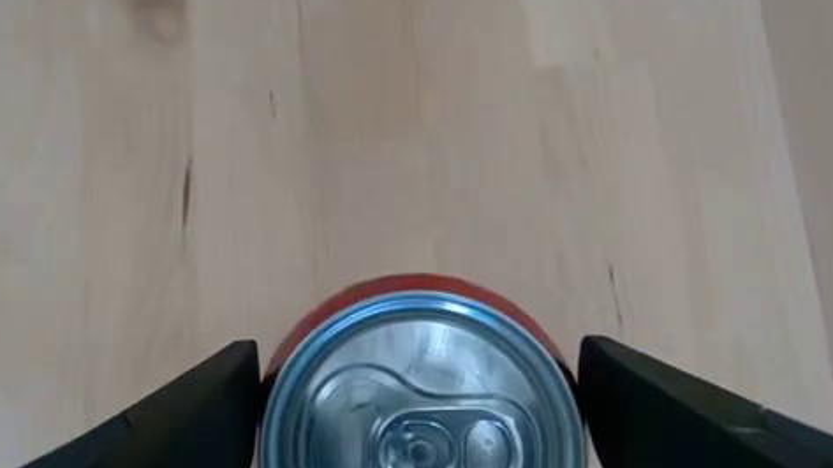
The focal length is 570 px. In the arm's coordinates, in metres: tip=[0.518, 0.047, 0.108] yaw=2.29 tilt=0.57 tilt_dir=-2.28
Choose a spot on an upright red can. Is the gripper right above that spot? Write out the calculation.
Upright red can: at (420, 438)
Spot straight below the gripper: (419, 378)
Error right in the image ≈ -0.001 m
Error up in the image ≈ -0.010 m
Image right, in the arm's axes = (cos(yaw), sin(yaw)) = (cos(2.29), sin(2.29)) = (-0.659, 0.752)
Image up, in the arm's axes = (-sin(yaw), cos(yaw)) = (-0.752, -0.659)
Move = error right × image right + error up × image up = -0.001 × (-0.659, 0.752) + (-0.010) × (-0.752, -0.659) = (0.008, 0.006) m
New position = tip + move = (0.518, 0.047) + (0.008, 0.006) = (0.526, 0.053) m
Length of the move = √(0.008² + 0.006²) = 0.010 m
Lined up (within 0.02 m)? 0.010 < 0.02, so yes
